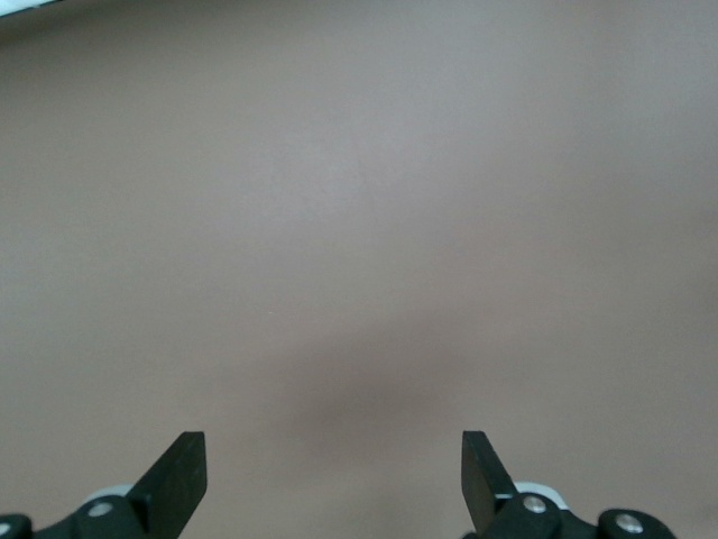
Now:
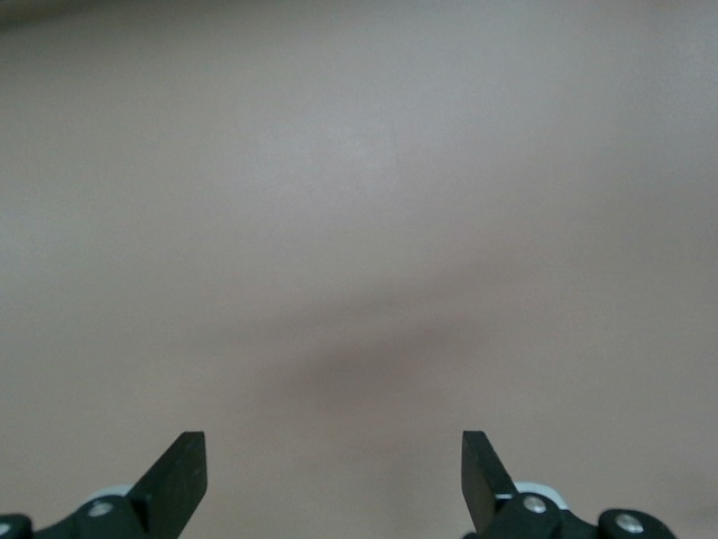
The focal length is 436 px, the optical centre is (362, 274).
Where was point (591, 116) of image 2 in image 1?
[550, 106]
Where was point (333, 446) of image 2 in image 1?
[312, 459]
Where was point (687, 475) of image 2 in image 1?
[684, 471]
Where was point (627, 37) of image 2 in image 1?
[578, 28]
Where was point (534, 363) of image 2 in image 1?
[514, 360]
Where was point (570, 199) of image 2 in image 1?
[536, 190]
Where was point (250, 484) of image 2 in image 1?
[228, 505]
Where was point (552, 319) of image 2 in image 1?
[528, 314]
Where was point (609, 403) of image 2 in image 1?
[596, 398]
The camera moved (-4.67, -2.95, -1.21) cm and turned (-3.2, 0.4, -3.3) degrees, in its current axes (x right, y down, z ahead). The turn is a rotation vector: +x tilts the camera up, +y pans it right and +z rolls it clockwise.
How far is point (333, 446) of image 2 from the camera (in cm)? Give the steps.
Same point in image 1: (312, 459)
Lens distortion: small
With the camera's turn undone = (312, 459) rotated by (3.2, -0.4, 3.3) degrees = (300, 428)
Shift in x = 300 - 333 = -33 px
Pixels from centre = 300 - 362 = -62 px
Depth = (focal length * move right - pixels from centre * move ahead) / shift = (436 * (-4.67) - (-62) * (-1.21)) / (-33) = (-2036.12 - 75.02) / (-33) = -2111.14 / (-33) = 64.0 cm
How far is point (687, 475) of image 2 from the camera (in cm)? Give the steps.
Same point in image 1: (684, 471)
Lens distortion: small
With the camera's turn undone = (684, 471) rotated by (3.2, -0.4, 3.3) degrees = (661, 459)
Shift in x = 661 - 687 = -26 px
Pixels from centre = 661 - 362 = 299 px
Depth = (focal length * move right - pixels from centre * move ahead) / shift = (436 * (-4.67) - 299 * (-1.21)) / (-26) = (-2036.12 - (-361.79)) / (-26) = -1674.33 / (-26) = 64.4 cm
